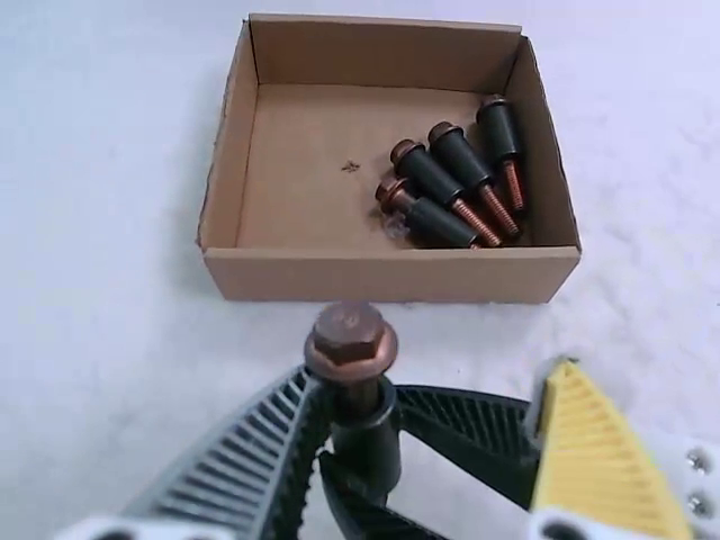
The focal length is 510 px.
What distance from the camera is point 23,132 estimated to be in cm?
27.3

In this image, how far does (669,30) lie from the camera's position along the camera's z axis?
0.319 m

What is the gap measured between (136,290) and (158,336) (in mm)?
25

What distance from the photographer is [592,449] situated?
9.4 cm

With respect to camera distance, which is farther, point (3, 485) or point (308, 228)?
point (308, 228)

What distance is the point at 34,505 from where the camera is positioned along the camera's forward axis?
0.189m

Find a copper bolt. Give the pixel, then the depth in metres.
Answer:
(350, 340), 0.113 metres

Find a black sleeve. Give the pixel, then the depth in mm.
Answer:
(371, 444), 126 mm

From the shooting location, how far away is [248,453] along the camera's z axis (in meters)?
0.095

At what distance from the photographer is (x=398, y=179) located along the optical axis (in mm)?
263

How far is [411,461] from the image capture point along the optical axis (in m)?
0.199

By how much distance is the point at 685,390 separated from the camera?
0.214m

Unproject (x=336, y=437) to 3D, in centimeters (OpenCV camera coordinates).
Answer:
(-0.6, 4.2, 12.7)

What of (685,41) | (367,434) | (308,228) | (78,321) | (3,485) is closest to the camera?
(367,434)

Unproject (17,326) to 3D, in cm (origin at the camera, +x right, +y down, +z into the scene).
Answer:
(-14.9, 2.4, 22.1)

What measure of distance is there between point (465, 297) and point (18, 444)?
0.195 m

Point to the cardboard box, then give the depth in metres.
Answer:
[388, 275], 0.221 metres

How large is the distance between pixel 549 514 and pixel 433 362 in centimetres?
14.0

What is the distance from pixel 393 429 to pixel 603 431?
49 mm

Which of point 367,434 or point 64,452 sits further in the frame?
point 64,452
